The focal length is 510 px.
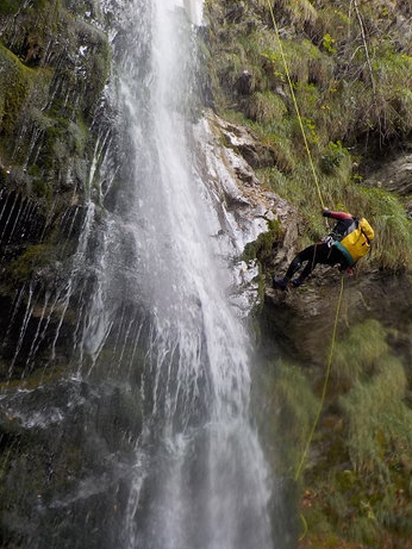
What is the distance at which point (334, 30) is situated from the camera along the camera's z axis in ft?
31.1

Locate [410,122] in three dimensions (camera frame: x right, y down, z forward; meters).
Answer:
(3.33, -2.48, 7.85)

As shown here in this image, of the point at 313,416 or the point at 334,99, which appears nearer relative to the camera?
the point at 313,416

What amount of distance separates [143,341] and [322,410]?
237 cm

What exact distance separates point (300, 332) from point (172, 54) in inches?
179

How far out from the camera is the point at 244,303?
6448 millimetres

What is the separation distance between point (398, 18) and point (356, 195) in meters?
4.41

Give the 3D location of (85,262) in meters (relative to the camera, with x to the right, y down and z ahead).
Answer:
(-1.23, -0.14, 5.38)

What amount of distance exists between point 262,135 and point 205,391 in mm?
4259

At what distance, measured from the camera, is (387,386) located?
6.16m

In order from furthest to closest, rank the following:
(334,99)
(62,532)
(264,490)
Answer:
(334,99), (264,490), (62,532)

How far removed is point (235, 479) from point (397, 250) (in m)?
3.72

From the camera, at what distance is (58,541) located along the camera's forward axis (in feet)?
15.1

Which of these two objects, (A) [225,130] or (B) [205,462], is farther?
(A) [225,130]

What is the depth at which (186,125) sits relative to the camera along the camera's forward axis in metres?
7.11

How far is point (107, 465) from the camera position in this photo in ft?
16.4

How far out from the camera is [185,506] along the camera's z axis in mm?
5150

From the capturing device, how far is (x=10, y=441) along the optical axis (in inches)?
185

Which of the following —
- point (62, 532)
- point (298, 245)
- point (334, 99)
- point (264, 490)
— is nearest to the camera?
point (62, 532)

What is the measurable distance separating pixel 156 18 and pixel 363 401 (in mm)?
6199

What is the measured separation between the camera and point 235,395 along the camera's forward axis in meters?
5.94

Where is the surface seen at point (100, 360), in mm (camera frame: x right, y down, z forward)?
(-1041, 845, 5320)
